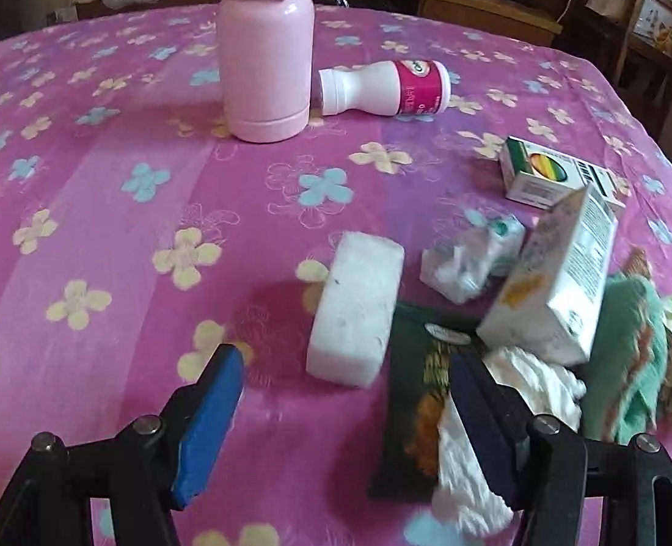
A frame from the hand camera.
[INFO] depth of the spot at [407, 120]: 303 mm
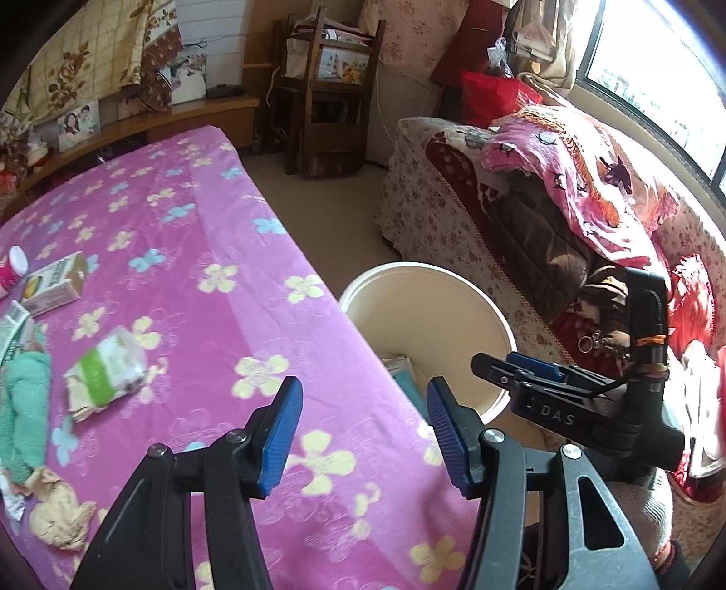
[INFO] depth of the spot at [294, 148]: 1168 mm
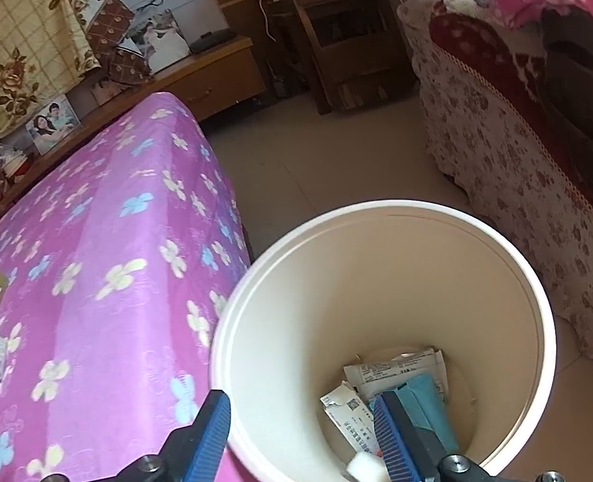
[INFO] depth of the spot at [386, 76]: 1212 mm
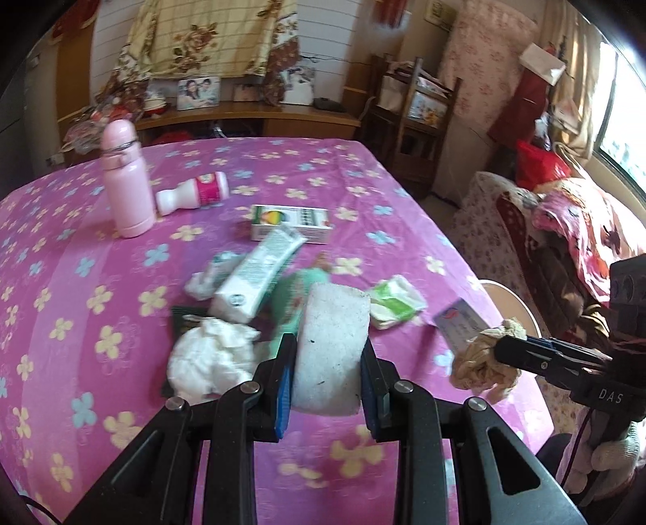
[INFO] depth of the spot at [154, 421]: 56 mm
